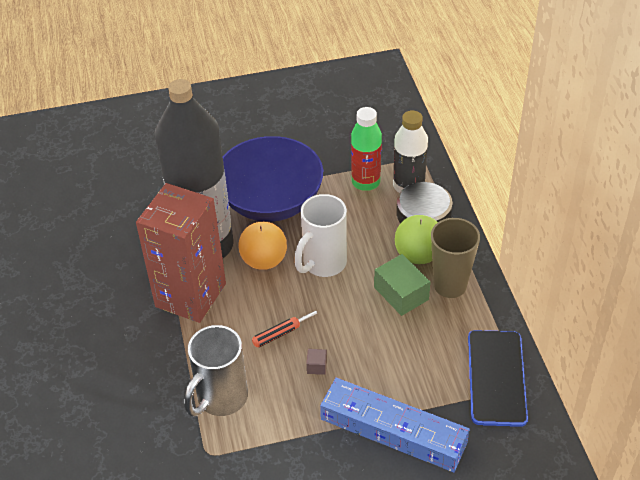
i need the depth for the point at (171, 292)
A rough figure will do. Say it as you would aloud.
One hundred fifty centimetres.

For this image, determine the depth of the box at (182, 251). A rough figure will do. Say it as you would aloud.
One hundred forty-one centimetres.

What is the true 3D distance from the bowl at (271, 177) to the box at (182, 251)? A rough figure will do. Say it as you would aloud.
Thirty-four centimetres.

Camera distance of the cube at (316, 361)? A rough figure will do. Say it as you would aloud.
One hundred forty-four centimetres.

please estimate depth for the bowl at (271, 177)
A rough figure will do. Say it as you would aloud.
One hundred seventy-one centimetres.

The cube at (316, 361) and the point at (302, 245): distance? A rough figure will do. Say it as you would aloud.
Seventeen centimetres.

